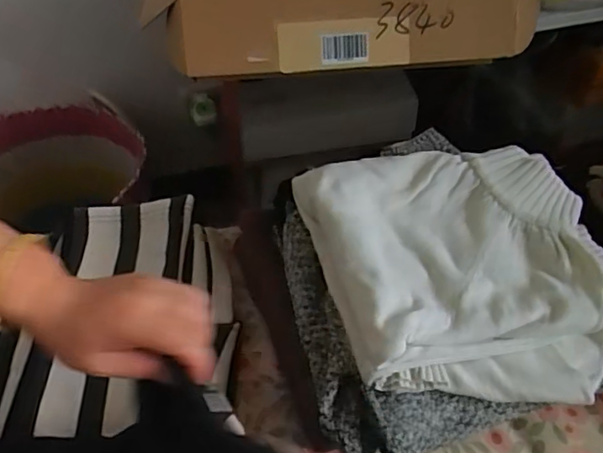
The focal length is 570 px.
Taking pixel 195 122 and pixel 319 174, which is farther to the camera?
pixel 195 122

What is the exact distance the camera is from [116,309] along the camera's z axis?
0.349 m

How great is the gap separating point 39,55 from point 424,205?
0.798m

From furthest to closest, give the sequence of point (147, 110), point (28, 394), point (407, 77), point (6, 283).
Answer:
point (147, 110)
point (407, 77)
point (28, 394)
point (6, 283)

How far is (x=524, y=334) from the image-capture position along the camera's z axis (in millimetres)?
460

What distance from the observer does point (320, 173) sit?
52.6cm

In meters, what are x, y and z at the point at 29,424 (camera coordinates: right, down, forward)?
(-0.247, 0.180, 0.503)

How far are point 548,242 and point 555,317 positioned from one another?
0.080 meters

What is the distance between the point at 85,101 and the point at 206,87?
9.17 inches

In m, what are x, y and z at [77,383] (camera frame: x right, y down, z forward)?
(-0.207, 0.145, 0.515)

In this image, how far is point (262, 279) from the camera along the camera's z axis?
591mm

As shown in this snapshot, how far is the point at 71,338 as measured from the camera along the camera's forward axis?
1.149ft

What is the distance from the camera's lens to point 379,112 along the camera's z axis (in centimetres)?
101.6

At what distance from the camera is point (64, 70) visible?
101.9 centimetres

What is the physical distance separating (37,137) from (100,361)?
0.913 m

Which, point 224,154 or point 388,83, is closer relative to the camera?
point 388,83

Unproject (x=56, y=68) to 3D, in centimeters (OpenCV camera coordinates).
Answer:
(-44.8, -28.9, 101.6)

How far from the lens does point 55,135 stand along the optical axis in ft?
3.707

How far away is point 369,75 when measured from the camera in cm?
96.0

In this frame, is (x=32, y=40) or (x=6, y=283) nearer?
(x=6, y=283)

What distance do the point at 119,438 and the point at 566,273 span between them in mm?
414

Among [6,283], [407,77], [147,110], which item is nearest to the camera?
[6,283]

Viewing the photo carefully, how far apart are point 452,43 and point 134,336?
43.2 centimetres
